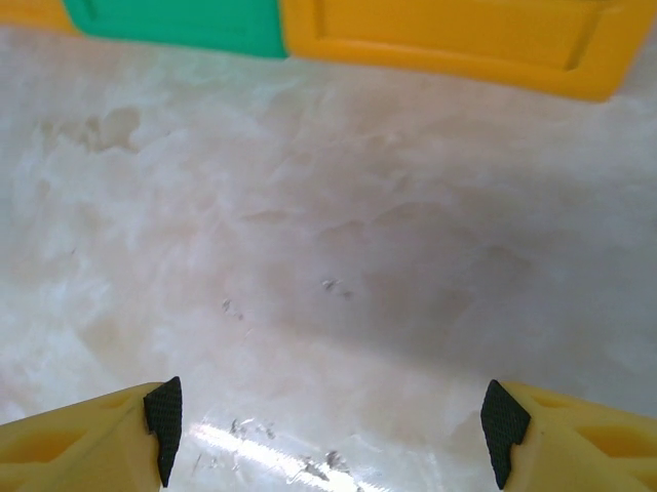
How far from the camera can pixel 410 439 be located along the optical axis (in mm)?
159

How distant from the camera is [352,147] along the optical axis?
0.184 meters

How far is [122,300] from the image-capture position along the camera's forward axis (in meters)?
0.210

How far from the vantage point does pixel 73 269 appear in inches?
8.81

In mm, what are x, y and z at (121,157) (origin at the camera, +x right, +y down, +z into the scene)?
(-116, -52, 224)

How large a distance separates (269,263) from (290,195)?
0.034 m

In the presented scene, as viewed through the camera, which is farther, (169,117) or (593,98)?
(169,117)

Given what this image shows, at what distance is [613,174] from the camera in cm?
15.1

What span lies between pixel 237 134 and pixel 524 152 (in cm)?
13.2

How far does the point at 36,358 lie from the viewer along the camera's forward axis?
8.77 inches

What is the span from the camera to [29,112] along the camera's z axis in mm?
252

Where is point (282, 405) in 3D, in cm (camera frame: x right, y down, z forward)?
(-2.0, 6.8, 17.7)

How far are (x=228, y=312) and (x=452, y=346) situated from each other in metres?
0.102

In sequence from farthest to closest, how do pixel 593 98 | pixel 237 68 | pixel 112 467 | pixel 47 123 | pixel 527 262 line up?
pixel 47 123 → pixel 237 68 → pixel 527 262 → pixel 593 98 → pixel 112 467

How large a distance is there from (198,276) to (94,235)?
7.3 centimetres

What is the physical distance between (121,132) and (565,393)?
0.249m

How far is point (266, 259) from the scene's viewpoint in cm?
18.9

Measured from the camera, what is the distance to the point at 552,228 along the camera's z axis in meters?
0.154

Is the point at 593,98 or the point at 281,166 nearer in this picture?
the point at 593,98

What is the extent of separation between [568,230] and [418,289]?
6.1 cm

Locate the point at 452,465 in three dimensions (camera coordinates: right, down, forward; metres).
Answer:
(0.047, 0.083, 0.153)

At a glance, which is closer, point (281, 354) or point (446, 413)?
point (446, 413)

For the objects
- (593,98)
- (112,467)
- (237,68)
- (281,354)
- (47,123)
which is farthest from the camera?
(47,123)
